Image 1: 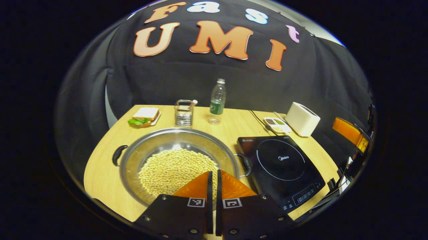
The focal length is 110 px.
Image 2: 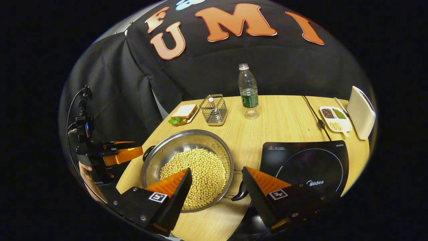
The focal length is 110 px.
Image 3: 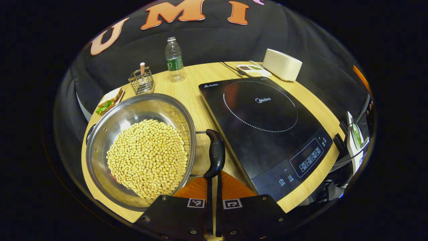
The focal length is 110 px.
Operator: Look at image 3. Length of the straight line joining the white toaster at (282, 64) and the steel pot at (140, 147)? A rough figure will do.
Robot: roughly 26 in
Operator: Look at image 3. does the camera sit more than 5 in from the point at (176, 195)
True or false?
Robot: false
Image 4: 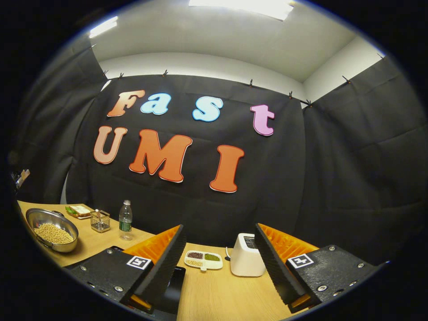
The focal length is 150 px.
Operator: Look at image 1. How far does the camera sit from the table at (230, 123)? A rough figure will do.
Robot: roughly 20 in
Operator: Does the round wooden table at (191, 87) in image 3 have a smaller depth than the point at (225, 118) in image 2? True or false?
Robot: true
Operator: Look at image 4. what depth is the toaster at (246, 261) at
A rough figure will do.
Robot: roughly 16 in
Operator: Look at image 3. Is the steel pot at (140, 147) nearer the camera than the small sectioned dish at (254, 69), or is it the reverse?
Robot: the steel pot
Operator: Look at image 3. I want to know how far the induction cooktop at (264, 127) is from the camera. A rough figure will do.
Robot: roughly 7 in
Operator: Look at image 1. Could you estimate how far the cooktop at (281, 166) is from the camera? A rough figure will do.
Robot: roughly 9 in
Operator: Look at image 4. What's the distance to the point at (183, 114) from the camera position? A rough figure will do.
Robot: roughly 30 in
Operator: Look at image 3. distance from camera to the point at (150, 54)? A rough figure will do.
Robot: roughly 16 in
